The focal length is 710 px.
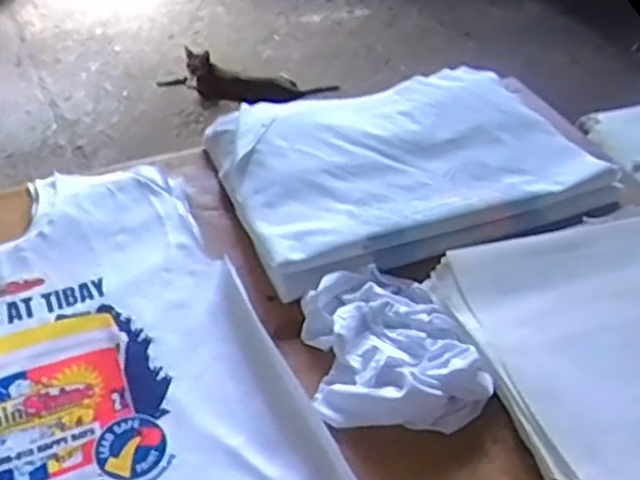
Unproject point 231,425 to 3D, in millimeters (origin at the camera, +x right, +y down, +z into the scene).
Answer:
(-96, 200, 758)

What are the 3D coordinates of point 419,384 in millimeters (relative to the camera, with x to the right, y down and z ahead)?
(109, 158, 774)

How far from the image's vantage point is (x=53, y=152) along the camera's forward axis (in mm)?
2424

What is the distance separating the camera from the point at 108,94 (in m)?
2.726

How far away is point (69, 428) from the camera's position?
2.458ft

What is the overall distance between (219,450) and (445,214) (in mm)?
436

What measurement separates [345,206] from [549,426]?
389 mm

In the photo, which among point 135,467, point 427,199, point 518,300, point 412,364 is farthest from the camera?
point 427,199

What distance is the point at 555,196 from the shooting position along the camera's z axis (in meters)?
1.015

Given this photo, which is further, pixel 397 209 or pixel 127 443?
pixel 397 209

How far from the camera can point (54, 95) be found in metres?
2.756

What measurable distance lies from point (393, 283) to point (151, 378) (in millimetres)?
323

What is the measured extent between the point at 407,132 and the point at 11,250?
0.589m

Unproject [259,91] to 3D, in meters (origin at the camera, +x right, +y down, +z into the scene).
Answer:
(-0.234, -0.577, 2.742)

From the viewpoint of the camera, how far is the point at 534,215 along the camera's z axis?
39.29 inches

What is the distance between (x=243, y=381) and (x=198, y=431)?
0.241ft

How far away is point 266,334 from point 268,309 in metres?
0.051

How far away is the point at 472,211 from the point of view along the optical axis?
0.968m

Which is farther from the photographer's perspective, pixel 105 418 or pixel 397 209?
pixel 397 209

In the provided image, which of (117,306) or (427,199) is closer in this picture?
(117,306)

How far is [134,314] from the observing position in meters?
0.860

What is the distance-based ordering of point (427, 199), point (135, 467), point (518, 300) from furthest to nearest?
point (427, 199) > point (518, 300) > point (135, 467)

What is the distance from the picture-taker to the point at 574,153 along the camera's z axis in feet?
3.658
